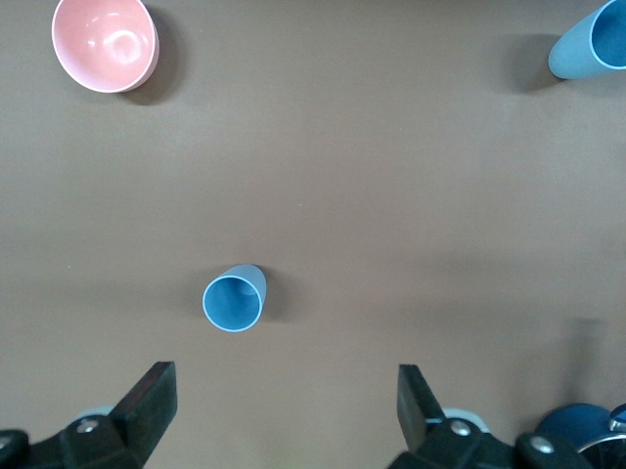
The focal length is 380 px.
Input: From where this photo was taken, how far away is the light-blue cup at (233, 298)? Use a full sentence.
Output: Looking through the camera, the light-blue cup at (233, 298) is about 22.4 inches away.
Input: Give the lateral move that would center the gripper on the light-blue cup at (233, 298). Use a full sentence.
Output: In the left-right direction, the light-blue cup at (233, 298) is displaced from the claw by 4.3 inches to the left.
